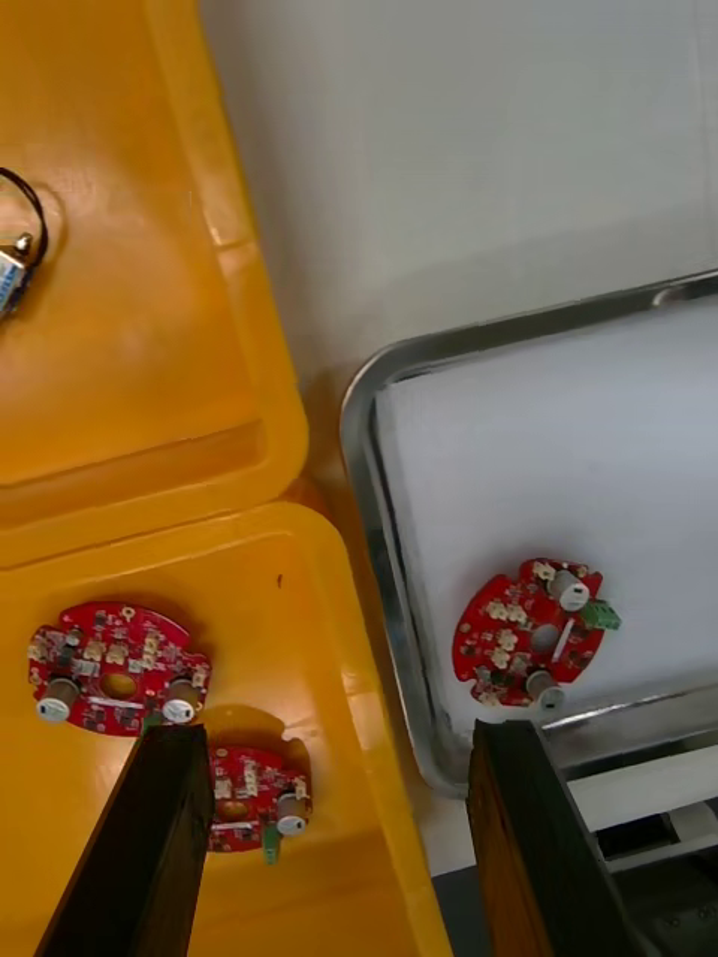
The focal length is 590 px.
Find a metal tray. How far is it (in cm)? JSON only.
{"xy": [651, 367], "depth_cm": 29.2}
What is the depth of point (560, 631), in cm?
32.2
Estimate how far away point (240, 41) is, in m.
0.244
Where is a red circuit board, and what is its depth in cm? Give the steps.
Position in the image: (93, 646)
Edge pixels: (28, 651), (207, 687)
Apparent size = sqrt((207 - 28)^2 + (687 - 651)^2) = 183 px
Real size: about 9.2 cm
Depth = focal length * real size / apparent size = 590 * 9.2 / 183 = 29.7 cm
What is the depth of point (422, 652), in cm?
32.1
